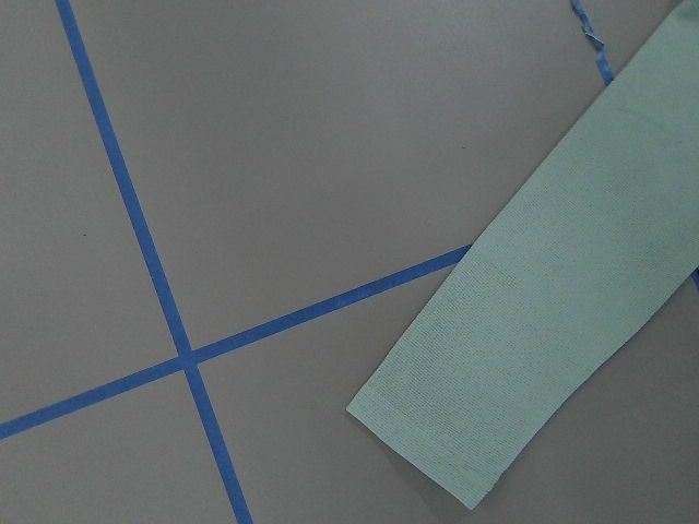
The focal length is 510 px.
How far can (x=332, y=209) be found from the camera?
39.1 cm

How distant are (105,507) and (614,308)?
40.2 centimetres

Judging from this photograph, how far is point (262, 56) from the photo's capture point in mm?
401

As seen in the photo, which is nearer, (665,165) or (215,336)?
(215,336)

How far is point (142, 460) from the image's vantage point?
0.356 meters

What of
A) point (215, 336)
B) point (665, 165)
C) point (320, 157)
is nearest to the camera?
point (215, 336)

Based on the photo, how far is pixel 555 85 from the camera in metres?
0.423

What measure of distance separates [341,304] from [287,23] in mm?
229

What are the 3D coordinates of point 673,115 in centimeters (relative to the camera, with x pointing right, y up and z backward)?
(27.4, 12.7, -42.9)

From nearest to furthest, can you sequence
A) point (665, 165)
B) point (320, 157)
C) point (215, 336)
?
point (215, 336) → point (320, 157) → point (665, 165)

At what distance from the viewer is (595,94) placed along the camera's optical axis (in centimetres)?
42.5

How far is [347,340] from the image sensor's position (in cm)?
38.0

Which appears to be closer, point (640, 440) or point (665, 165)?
point (640, 440)

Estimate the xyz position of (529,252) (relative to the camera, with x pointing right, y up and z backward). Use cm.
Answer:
(14.0, 1.0, -39.9)

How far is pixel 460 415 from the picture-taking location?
0.376 meters

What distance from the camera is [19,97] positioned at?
0.379m

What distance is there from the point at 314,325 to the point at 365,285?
49mm

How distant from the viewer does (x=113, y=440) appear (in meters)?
0.356

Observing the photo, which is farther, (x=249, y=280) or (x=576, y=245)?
(x=576, y=245)

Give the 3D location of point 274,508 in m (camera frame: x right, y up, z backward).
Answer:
(-0.053, -0.173, -0.360)

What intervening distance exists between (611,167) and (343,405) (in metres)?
0.288

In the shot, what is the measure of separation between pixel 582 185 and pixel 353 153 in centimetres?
18.8

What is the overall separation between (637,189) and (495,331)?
0.170 meters
